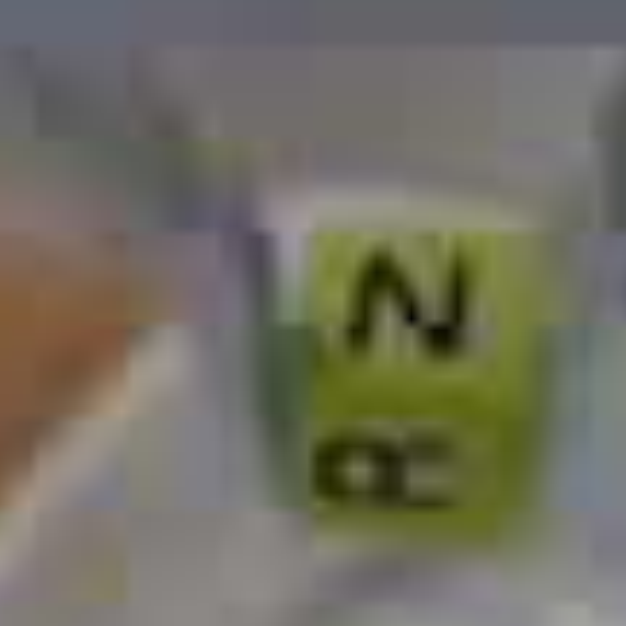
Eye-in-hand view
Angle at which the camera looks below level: 40°
